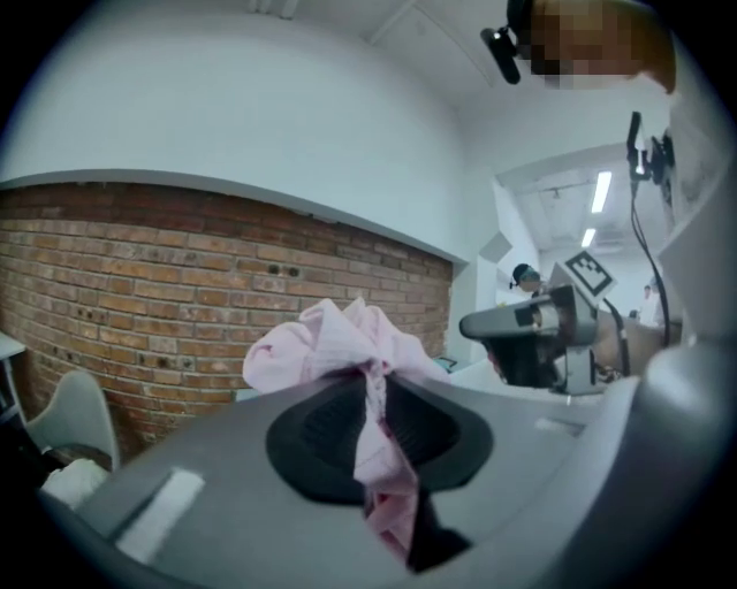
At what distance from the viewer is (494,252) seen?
44.58 inches

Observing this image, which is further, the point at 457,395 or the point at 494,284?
the point at 494,284

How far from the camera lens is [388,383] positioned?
9.6cm

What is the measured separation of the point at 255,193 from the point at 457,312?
130.5 cm

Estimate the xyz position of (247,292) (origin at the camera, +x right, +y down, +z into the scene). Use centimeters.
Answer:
(-41.8, 1.9, 51.8)

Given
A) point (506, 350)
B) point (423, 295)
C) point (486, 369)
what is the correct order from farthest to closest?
point (423, 295) > point (486, 369) > point (506, 350)

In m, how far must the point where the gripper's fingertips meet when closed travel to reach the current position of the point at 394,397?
0.022

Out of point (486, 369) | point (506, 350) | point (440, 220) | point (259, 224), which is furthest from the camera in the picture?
point (440, 220)

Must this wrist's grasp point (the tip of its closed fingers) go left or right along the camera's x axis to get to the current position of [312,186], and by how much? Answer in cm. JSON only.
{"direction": "left", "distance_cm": 19.7}

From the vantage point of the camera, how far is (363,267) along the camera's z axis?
782 mm

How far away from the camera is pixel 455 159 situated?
1.096 metres

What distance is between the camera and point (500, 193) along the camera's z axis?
105.8cm

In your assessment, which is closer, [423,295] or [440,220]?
[440,220]

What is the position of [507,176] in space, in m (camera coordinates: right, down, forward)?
(1.081, -0.875, 1.019)

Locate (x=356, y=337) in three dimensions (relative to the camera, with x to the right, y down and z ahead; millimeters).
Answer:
(-8, 31, 102)

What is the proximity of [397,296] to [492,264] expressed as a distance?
3.069ft

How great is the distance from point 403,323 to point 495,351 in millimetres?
776

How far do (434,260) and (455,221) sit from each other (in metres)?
0.289

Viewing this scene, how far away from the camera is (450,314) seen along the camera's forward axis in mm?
1198

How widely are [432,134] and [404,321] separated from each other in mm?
1280

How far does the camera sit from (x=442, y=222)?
92.4 cm

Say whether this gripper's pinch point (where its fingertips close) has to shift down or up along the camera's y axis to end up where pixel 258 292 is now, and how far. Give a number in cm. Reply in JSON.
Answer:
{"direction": "up", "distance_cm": 3.4}

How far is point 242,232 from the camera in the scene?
0.503 metres

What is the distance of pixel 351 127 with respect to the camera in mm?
588

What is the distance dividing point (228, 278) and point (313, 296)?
310 millimetres

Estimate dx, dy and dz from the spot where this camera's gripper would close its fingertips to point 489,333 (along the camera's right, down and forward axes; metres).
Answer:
(0.116, -0.006, 0.047)
